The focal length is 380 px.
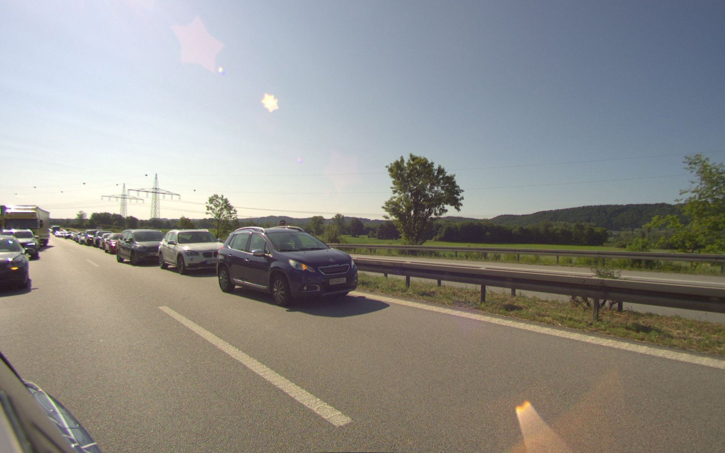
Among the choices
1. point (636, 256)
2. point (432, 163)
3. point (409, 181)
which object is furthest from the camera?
point (409, 181)

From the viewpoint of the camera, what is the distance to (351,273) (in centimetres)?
742

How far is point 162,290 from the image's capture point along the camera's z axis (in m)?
9.79

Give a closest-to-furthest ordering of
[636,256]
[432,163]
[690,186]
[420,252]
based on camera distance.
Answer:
[636,256] < [690,186] < [420,252] < [432,163]

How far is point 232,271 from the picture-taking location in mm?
8703

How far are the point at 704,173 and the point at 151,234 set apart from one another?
89.0ft

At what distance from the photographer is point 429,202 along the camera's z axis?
29074 mm

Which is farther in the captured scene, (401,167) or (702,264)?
(401,167)

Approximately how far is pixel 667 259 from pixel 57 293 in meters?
21.0

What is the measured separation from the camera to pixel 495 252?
21073 millimetres

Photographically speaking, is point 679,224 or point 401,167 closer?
point 679,224

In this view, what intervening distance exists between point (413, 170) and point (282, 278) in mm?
25254

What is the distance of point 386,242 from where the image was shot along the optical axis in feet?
113

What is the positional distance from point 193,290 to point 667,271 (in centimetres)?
1752

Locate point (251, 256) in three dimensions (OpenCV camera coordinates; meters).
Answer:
(-2.27, 0.65, 8.13)

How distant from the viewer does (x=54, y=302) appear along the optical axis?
812 cm

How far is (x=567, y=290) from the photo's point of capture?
5.82 metres

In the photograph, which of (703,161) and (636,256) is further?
(703,161)

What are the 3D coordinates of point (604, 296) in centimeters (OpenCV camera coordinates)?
(353, 98, 537)

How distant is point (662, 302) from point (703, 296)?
42cm

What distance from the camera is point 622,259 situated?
62.1 feet

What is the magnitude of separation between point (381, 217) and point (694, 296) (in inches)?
1117

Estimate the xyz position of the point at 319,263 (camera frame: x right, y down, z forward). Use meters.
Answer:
(-0.71, 0.70, 7.17)
